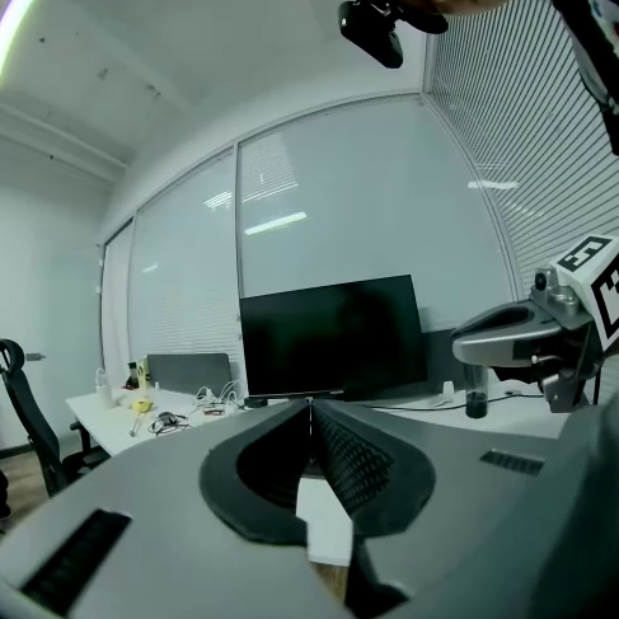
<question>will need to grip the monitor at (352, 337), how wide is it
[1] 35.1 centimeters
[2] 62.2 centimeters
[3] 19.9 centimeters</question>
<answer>[1] 35.1 centimeters</answer>
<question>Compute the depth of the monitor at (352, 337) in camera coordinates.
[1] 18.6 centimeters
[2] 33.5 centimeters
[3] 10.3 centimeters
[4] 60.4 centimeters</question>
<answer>[4] 60.4 centimeters</answer>
